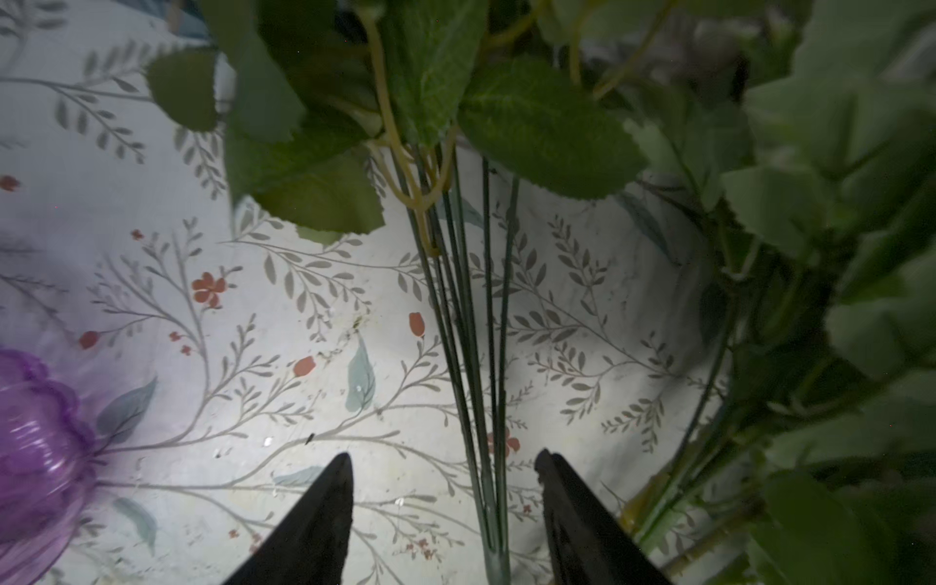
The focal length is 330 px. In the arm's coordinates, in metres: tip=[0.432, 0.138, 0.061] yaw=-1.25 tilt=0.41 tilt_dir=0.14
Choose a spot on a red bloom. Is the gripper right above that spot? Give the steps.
Red bloom: pixel (209, 287)
Going straight down, the gripper lands at: (438, 400)
Error right in the picture ≈ -0.092 m
Error up in the picture ≈ 0.046 m
Picture right, in the arm's axes = (cos(yaw), sin(yaw)) = (cos(-1.25), sin(-1.25)) = (0.315, -0.949)
Picture up, in the arm's axes = (-sin(yaw), cos(yaw)) = (0.949, 0.315)
Move = error right · picture right + error up · picture up = -0.092 · (0.315, -0.949) + 0.046 · (0.949, 0.315) = (0.015, 0.102) m
New position = tip + move = (0.432, 0.138) + (0.015, 0.102) = (0.447, 0.240) m
Length of the move = √(0.015² + 0.102²) = 0.103 m
Lined up (within 0.02 m)? 0.103 ≥ 0.02, so no
